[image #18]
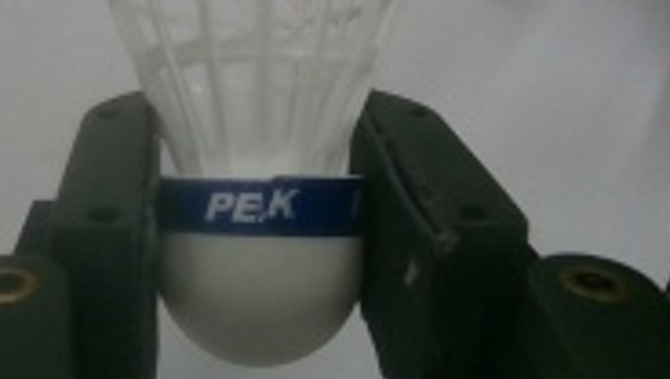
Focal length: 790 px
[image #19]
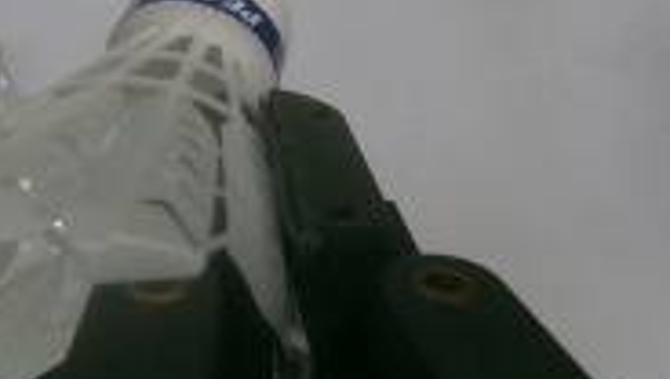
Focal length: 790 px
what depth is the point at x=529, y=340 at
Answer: About 0.071 m.
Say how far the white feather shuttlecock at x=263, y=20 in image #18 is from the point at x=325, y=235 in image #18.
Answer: About 0.023 m.
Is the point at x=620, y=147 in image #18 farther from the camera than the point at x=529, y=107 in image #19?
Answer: No.
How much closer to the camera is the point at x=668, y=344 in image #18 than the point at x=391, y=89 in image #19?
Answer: 0.351 m.
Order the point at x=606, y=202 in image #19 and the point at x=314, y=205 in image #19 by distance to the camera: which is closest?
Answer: The point at x=314, y=205 in image #19.
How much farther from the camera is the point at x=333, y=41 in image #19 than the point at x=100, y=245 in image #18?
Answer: 0.345 m.
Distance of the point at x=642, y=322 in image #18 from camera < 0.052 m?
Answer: No.
